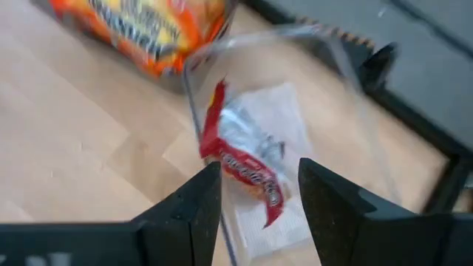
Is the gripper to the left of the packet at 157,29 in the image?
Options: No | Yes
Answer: No
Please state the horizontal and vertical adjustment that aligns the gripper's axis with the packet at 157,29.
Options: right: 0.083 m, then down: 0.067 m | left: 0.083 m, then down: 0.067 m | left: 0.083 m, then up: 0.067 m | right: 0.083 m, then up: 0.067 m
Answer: left: 0.083 m, then up: 0.067 m
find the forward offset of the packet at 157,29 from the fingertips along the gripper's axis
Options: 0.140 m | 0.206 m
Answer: 0.140 m
